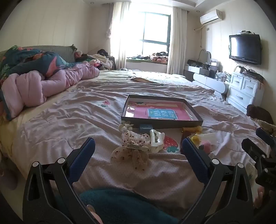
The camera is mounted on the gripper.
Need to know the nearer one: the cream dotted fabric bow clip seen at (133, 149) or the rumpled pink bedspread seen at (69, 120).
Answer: the cream dotted fabric bow clip
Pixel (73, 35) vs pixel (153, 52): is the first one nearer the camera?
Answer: yes
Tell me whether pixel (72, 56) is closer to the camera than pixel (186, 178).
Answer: no
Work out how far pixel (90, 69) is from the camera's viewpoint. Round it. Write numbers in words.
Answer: one hundred sixteen centimetres
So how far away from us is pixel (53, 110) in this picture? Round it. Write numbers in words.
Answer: thirty-nine centimetres
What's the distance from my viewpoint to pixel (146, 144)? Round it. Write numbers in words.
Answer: twenty-four centimetres
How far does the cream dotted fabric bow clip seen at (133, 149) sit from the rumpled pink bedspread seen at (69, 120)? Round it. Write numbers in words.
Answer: twenty-seven centimetres
